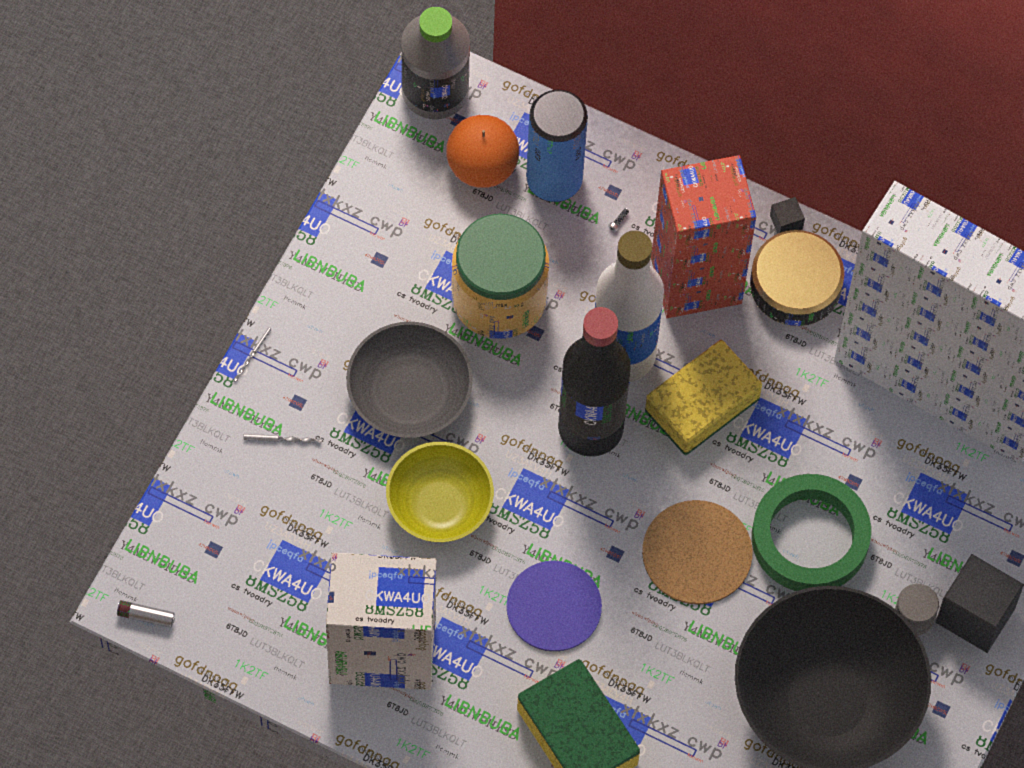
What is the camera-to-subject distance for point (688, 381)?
13.013 feet

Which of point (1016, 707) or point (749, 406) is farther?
point (1016, 707)

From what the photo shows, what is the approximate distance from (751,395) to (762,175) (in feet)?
1.98

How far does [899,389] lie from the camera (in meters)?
3.99

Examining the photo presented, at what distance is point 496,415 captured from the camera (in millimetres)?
3988

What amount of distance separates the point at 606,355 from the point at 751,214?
19.0cm

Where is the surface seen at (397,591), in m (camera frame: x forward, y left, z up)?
(3.754, 0.098, -0.178)

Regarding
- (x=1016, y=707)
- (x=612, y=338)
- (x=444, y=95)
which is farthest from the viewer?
(x=1016, y=707)

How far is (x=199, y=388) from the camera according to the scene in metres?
4.91

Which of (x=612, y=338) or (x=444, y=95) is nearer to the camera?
(x=612, y=338)

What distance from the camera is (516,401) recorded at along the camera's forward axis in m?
3.99

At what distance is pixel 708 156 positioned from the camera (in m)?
4.55

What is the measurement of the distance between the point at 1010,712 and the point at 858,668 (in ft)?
3.01

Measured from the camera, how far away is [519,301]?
3947mm

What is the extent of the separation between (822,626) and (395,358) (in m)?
0.47

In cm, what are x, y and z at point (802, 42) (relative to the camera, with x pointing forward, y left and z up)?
(423.9, -28.1, 33.1)

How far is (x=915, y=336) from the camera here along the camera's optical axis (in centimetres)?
387.7
